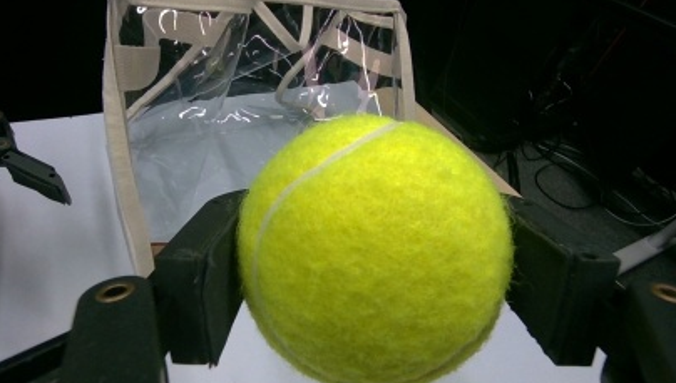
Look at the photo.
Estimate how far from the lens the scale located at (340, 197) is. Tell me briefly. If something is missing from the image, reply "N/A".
N/A
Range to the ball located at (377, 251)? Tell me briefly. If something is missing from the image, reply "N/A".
Relative to the camera, the ball located at (377, 251) sits at a depth of 6.6 centimeters.
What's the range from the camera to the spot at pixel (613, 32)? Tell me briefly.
The depth of the spot at pixel (613, 32) is 154.4 centimeters.
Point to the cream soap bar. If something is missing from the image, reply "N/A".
N/A
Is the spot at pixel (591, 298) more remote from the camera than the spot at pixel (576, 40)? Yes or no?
No
